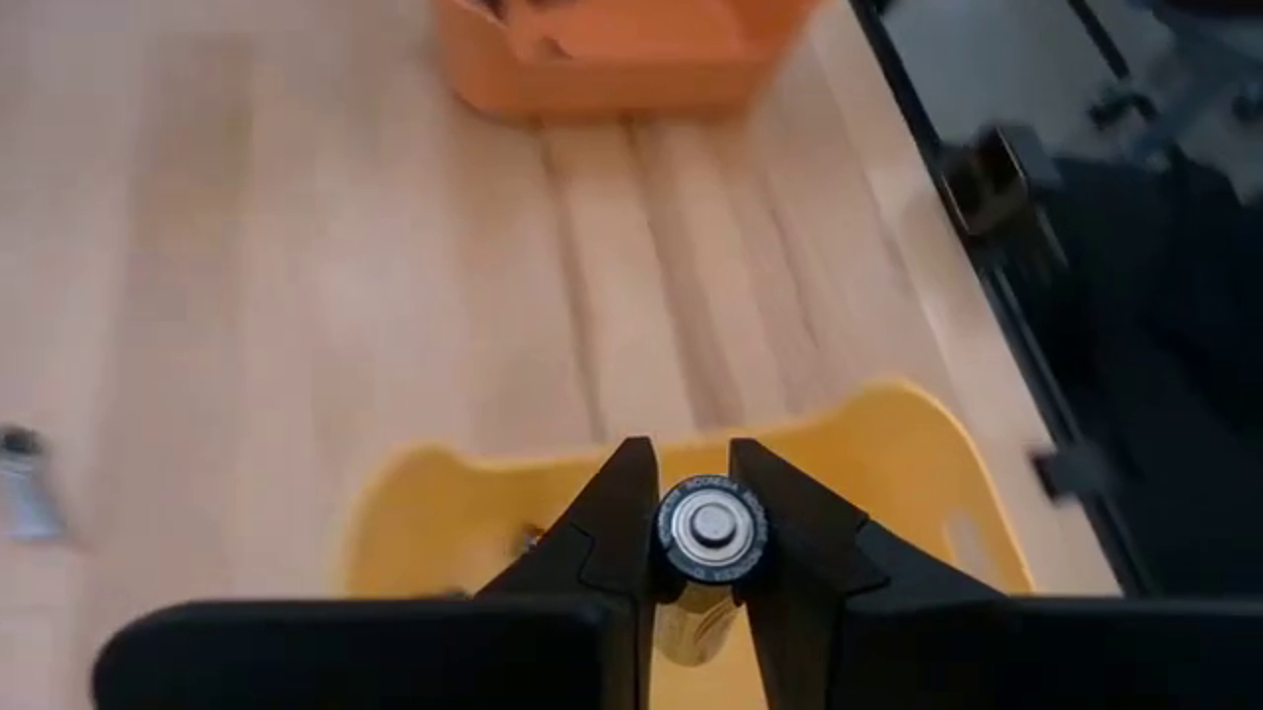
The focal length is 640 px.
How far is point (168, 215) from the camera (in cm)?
28.2
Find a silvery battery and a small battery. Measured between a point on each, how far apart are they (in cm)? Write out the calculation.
Silvery battery: at (32, 513), depth ≈ 21.8 cm
Small battery: at (713, 521), depth ≈ 7.8 cm
Offset across the image ≈ 22.0 cm
Depth offset = 21.8 - 7.8 = 14.0 cm
Distance = sqrt(offset across the image^2 + depth offset^2) = sqrt(22.0^2 + 14.0^2) = 26.1 cm
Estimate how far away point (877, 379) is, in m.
0.322
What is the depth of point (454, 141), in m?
0.331
